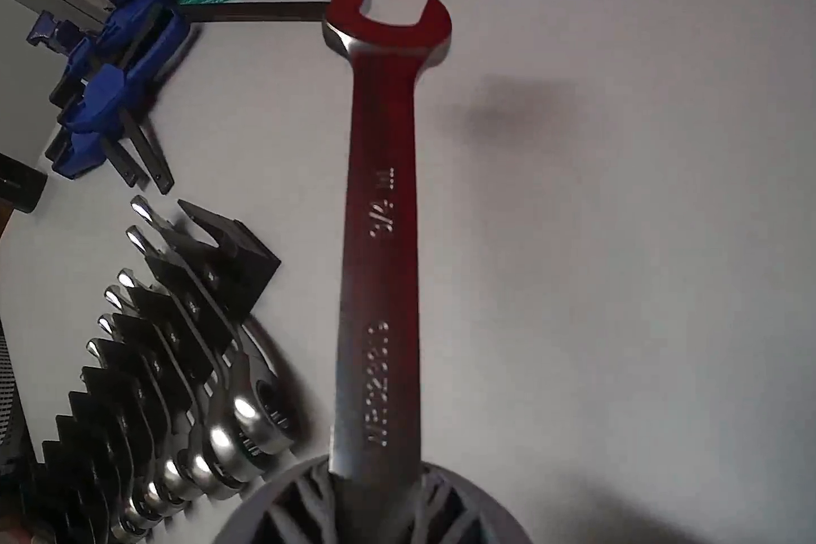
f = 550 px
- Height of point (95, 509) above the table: 17 mm
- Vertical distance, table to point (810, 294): 0 mm
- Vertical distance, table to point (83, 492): 22 mm
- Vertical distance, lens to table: 154 mm
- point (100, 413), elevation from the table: 25 mm
